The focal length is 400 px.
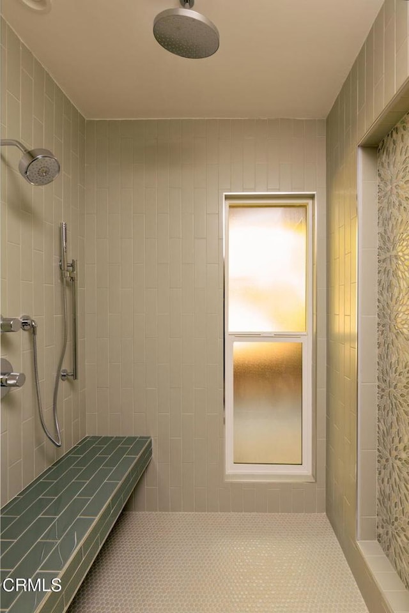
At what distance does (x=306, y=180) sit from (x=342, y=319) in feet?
3.04

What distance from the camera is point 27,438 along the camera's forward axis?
179 centimetres

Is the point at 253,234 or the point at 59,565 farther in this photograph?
the point at 253,234

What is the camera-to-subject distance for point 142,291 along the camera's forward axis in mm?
2500

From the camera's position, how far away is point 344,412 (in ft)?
6.73

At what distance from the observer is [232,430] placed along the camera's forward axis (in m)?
2.57

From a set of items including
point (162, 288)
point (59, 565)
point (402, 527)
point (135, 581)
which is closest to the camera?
point (59, 565)

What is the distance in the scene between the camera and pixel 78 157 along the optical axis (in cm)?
240

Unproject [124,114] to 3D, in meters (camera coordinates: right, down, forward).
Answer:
(-0.49, -1.16, 2.42)

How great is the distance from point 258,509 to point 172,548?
0.61 metres

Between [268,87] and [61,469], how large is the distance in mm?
2234

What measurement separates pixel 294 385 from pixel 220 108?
1742 mm

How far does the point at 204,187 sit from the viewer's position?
8.09 feet

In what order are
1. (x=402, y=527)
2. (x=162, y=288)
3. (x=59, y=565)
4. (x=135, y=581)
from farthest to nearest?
(x=162, y=288), (x=135, y=581), (x=402, y=527), (x=59, y=565)

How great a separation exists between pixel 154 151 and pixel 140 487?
209 cm

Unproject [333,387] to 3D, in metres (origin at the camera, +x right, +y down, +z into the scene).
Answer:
(0.73, 0.46, 2.26)

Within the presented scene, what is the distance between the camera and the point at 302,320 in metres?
2.57

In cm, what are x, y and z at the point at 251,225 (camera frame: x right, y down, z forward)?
(30, -52, 256)

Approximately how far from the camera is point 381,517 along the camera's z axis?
1.77 metres

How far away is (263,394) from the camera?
8.41ft

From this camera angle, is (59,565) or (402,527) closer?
(59,565)

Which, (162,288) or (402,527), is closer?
(402,527)

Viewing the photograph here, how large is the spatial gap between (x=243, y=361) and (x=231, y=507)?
2.94ft
